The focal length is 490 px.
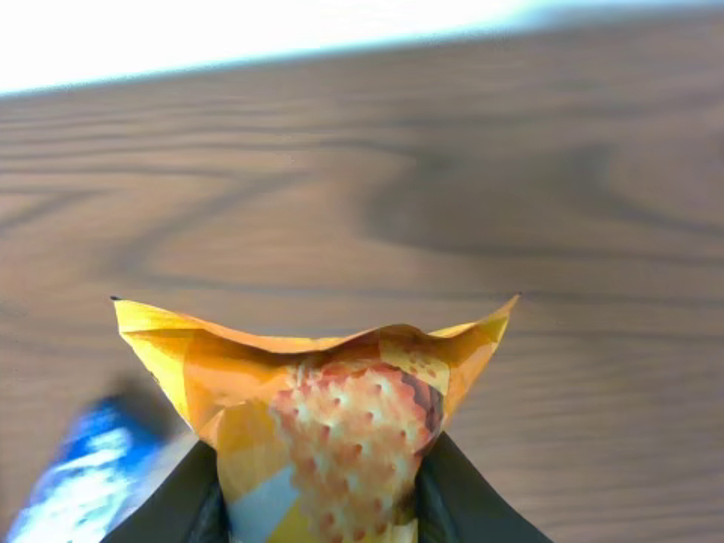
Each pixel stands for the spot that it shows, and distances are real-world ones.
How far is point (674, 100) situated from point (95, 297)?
1.003 ft

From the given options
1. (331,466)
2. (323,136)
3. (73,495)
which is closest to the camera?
(331,466)

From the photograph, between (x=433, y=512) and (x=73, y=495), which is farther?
(x=73, y=495)

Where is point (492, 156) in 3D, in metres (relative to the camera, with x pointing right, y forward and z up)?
(0.063, 0.248, 0.057)

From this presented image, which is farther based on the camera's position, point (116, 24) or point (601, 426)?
point (116, 24)

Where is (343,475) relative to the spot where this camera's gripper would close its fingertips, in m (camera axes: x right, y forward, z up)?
(0.007, -0.031, 0.008)

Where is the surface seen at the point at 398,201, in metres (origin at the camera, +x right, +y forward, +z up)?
(0.018, 0.246, 0.035)

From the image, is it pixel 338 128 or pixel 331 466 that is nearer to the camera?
pixel 331 466

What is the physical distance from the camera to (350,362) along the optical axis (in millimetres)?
71

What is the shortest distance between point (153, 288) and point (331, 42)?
0.163 metres

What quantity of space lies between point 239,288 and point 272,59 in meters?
0.128

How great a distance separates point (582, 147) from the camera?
0.807 feet

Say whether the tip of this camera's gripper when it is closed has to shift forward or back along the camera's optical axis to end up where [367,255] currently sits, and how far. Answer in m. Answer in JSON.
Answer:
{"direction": "forward", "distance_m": 0.148}

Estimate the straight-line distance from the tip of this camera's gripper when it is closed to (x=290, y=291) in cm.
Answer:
15.2

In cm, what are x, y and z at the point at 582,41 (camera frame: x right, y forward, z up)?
(11.0, 25.6, 11.6)

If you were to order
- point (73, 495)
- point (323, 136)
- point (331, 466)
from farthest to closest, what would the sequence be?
point (323, 136) → point (73, 495) → point (331, 466)

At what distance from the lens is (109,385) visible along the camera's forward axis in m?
0.238

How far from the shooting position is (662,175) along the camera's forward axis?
24.1cm

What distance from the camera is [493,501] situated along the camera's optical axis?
0.062m

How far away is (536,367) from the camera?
0.228 m

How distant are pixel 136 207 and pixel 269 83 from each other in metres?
0.099

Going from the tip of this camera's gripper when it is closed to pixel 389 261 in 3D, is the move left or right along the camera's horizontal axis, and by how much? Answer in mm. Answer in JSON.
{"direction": "right", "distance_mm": 22}

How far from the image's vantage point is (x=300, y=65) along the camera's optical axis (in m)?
0.264

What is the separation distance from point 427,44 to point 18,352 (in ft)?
0.894

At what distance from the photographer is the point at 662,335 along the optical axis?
0.228 metres

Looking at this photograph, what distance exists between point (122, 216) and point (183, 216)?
0.035 m

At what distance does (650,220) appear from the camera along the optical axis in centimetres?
23.7
